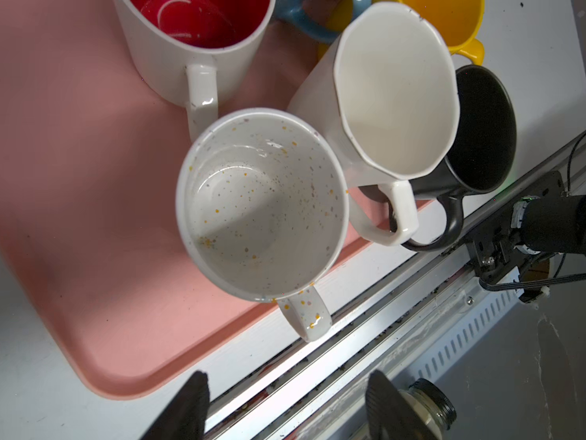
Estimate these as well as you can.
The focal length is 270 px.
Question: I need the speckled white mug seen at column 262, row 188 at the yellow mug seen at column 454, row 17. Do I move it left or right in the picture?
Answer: right

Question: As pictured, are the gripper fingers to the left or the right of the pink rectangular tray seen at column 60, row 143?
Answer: right

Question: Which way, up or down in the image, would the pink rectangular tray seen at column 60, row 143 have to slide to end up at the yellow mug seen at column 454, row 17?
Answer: up

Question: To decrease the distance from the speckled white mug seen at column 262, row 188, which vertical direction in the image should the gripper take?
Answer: up

